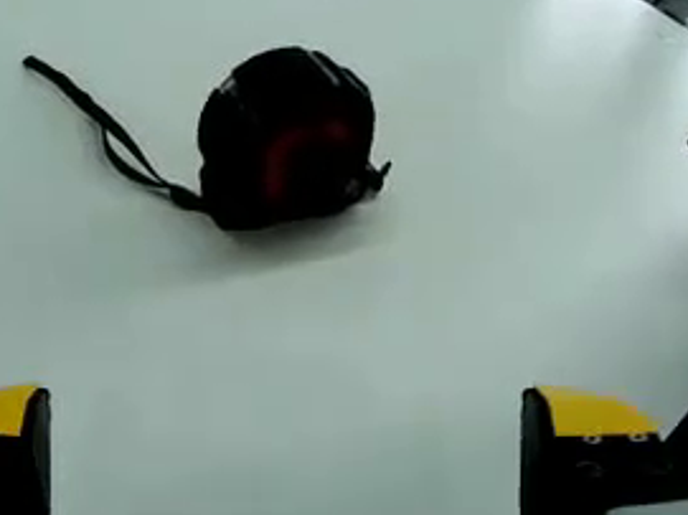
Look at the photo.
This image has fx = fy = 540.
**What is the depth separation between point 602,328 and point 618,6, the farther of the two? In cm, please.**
approximately 94.2 centimeters

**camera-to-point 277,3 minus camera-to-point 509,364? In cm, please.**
approximately 24.0 centimeters

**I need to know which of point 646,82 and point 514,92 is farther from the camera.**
point 646,82

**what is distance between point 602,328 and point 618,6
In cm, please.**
approximately 133.6 centimeters

